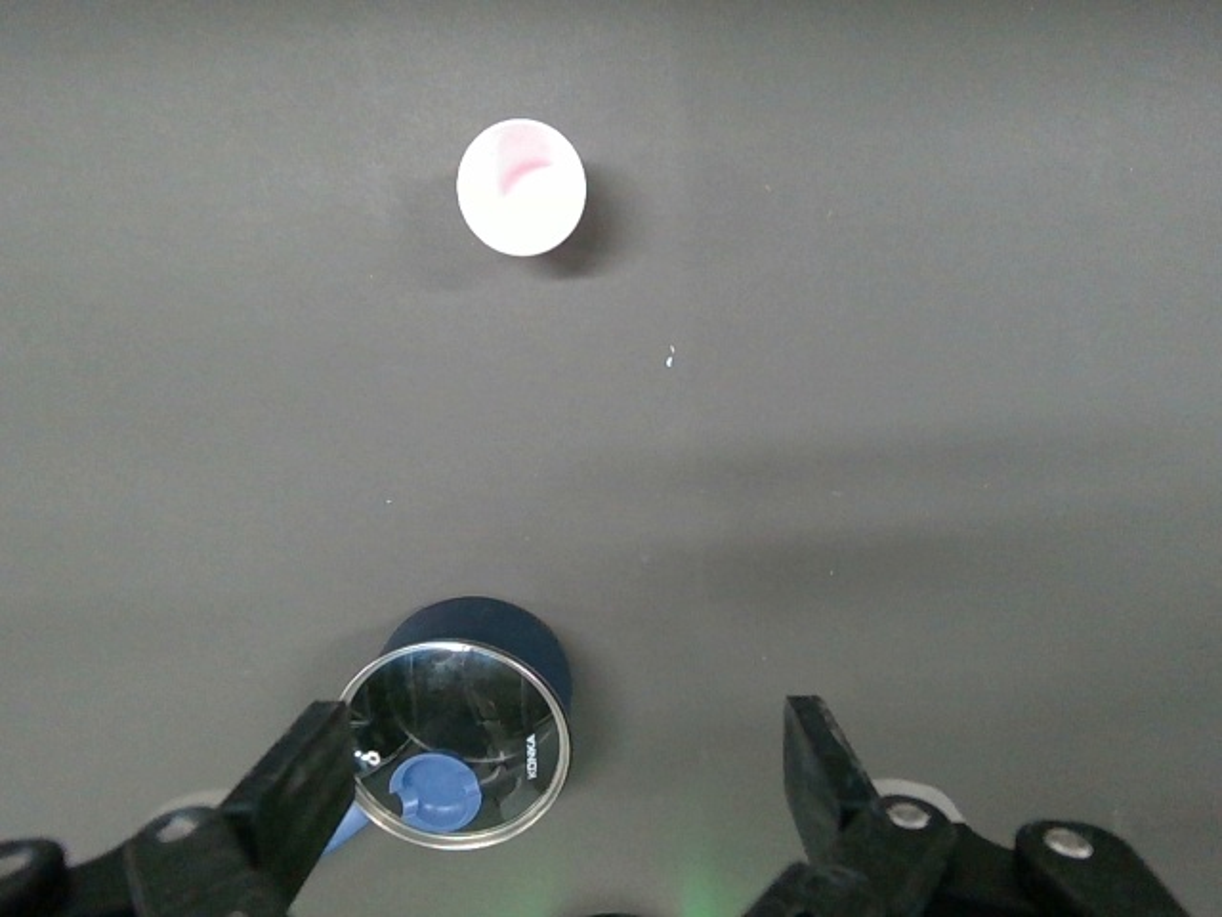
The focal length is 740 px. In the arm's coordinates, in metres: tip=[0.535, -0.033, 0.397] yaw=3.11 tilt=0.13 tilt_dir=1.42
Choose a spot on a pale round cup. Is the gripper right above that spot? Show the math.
Pale round cup: pixel (520, 188)
Where the gripper would land: (611, 432)
Offset right in the image ≈ -0.054 m
Offset up in the image ≈ 0.167 m
Image right, in the arm's axes = (cos(yaw), sin(yaw)) = (cos(3.11), sin(3.11)) = (-1.000, 0.032)
Image up, in the arm's axes = (-sin(yaw), cos(yaw)) = (-0.032, -1.000)
Move = offset right × image right + offset up × image up = -0.054 × (-1.000, 0.032) + 0.167 × (-0.032, -1.000) = (0.049, -0.169) m
Goal = tip + move = (0.535, -0.033) + (0.049, -0.169) = (0.584, -0.202) m
Length of the move = √(0.049² + (-0.169)²) = 0.176 m
Lined up (within 0.02 m)? 0.176 ≥ 0.02, so no
